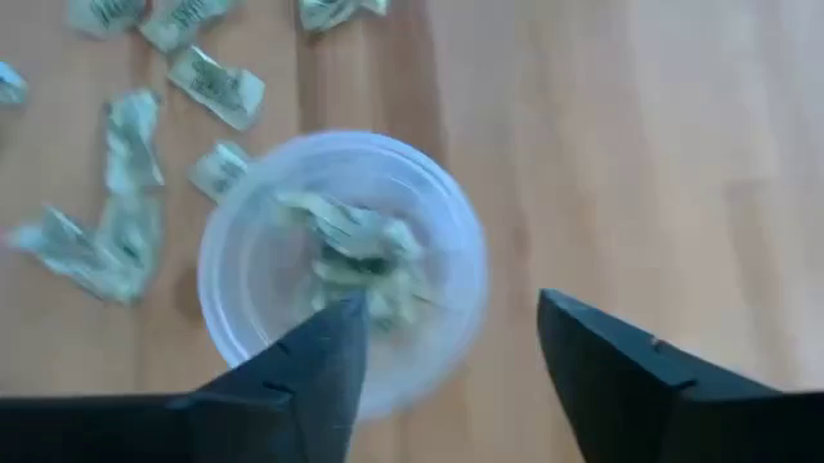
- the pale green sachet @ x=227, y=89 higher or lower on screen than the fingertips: higher
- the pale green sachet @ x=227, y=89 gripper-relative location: left: 13cm, up: 5cm and forward: 17cm
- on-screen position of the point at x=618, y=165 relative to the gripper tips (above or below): above
